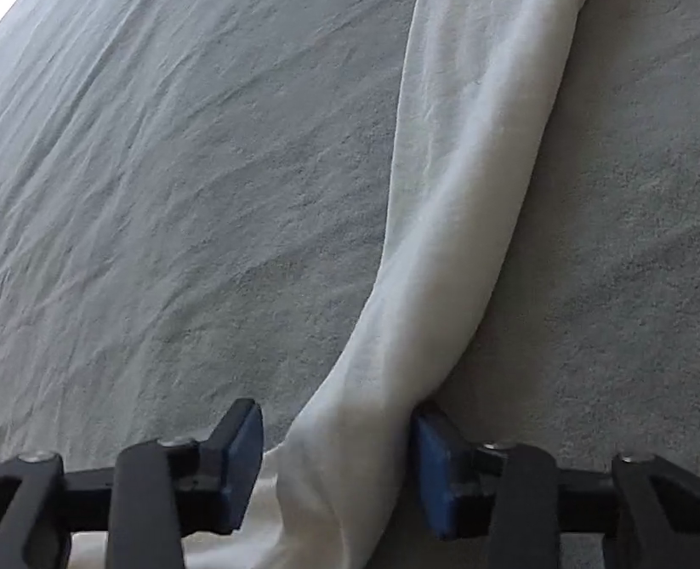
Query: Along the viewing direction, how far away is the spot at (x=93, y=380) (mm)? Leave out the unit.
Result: 249
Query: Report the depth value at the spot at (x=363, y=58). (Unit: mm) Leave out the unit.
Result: 248
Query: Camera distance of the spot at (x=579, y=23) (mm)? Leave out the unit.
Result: 192
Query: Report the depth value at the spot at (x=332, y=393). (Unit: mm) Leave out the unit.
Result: 138
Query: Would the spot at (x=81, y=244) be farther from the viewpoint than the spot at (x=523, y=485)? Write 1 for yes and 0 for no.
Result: 1
